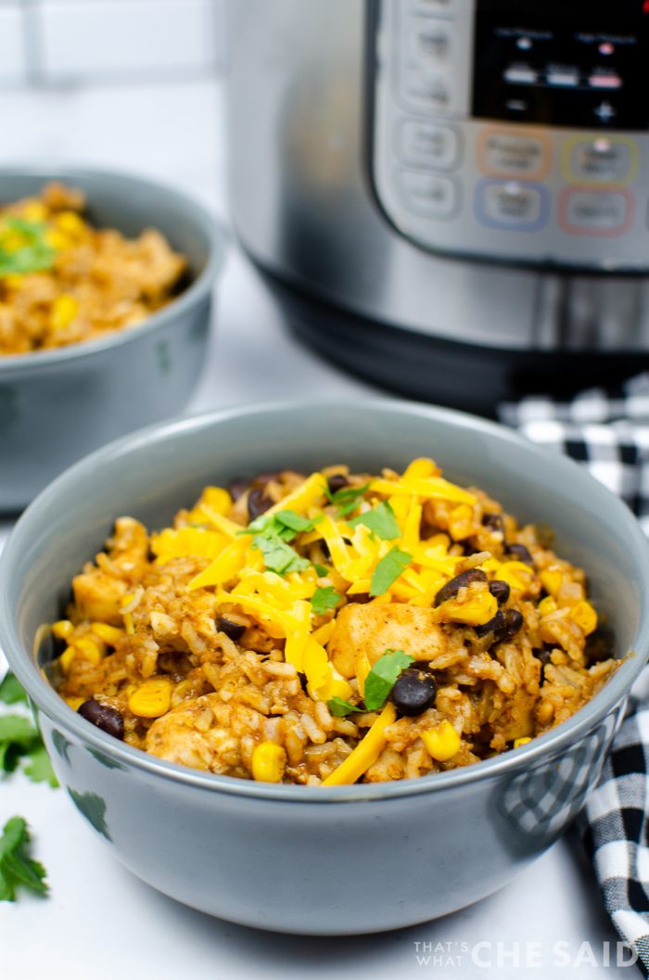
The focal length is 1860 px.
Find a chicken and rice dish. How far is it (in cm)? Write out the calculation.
Position in the image: (329, 631)
Opposite edges: (55, 635), (596, 623)
Apparent size = √((596 - 55)² + (635 - 623)²) = 541 px
Real size ≈ 14.3 cm
Distance from the camera = focal length × real size / apparent size = 1860 × 14.3 / 541 = 49.2 cm
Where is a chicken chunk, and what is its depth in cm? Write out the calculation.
Position in the image: (383, 634)
Opposite edges: (329, 640), (441, 628)
Apparent size = √((441 - 329)² + (640 - 628)²) = 113 px
Real size ≈ 2.9 cm
Distance from the camera = focal length × real size / apparent size = 1860 × 2.9 / 113 = 47.7 cm
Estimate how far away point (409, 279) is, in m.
0.622
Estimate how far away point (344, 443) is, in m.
0.572
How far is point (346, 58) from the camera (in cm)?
60.2
